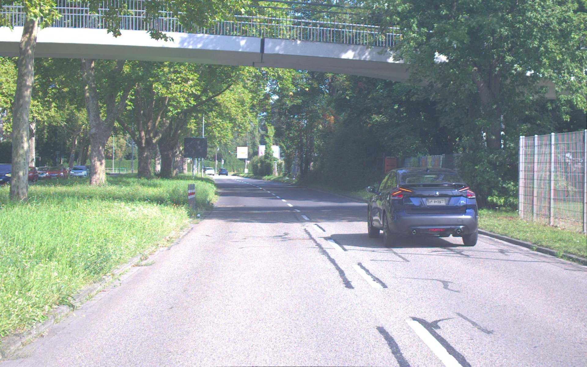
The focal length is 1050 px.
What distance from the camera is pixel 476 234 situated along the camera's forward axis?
19.3 meters

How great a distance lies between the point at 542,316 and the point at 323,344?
2.92 m

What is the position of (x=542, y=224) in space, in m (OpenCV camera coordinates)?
(5.78, 1.02, 24.17)

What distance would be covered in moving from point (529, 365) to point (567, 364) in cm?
35

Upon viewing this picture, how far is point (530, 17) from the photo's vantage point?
26.8 metres

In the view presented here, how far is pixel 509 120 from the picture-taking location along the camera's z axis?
2854 cm

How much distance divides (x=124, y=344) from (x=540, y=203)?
17921 mm

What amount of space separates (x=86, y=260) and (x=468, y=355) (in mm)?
6196

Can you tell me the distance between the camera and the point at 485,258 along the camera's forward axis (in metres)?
17.9

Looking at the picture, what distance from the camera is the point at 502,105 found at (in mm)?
28680

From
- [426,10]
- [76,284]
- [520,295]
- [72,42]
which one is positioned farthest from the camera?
[72,42]

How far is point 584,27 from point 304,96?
4849cm

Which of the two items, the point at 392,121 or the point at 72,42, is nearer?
the point at 72,42

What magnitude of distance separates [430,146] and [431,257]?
34541 mm

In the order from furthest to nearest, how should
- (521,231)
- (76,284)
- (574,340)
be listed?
(521,231) → (76,284) → (574,340)

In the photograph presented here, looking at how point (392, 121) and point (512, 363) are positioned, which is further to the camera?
point (392, 121)

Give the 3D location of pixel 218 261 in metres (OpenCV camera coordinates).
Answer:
(-1.22, 1.35, 17.38)

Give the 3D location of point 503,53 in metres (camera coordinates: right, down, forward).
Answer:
(5.78, -3.41, 28.57)

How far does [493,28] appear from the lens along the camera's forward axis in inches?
1015

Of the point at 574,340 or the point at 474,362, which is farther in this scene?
the point at 574,340

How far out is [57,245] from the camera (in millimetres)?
13953

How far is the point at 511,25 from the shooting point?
88.0 ft

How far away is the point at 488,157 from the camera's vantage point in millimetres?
29422
